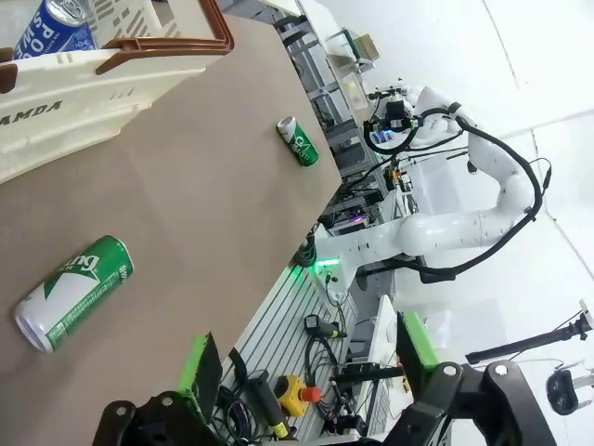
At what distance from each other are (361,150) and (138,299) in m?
2.718

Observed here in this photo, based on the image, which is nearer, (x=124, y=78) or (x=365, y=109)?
(x=124, y=78)

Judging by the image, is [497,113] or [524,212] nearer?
[524,212]

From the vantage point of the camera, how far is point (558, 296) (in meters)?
2.607

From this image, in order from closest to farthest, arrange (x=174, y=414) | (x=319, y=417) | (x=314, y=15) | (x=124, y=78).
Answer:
(x=174, y=414) → (x=124, y=78) → (x=319, y=417) → (x=314, y=15)

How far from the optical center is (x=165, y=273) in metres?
0.415

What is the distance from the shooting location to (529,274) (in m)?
3.079

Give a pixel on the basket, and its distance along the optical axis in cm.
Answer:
[84, 88], 18.9 cm

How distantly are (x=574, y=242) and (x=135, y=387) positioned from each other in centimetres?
432.0

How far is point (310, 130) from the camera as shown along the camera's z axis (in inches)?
40.00

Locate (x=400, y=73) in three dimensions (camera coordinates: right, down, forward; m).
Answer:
(1.267, -1.904, 3.727)

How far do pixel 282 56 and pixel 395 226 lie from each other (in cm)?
64.6

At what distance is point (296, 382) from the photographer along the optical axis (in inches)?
29.51

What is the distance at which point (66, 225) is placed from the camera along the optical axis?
0.302 m

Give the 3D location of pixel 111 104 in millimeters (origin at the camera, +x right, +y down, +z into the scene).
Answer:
(-172, -115, 265)

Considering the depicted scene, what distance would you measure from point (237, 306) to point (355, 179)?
2.616 m

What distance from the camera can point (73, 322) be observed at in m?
0.245

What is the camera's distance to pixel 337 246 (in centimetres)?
107.4
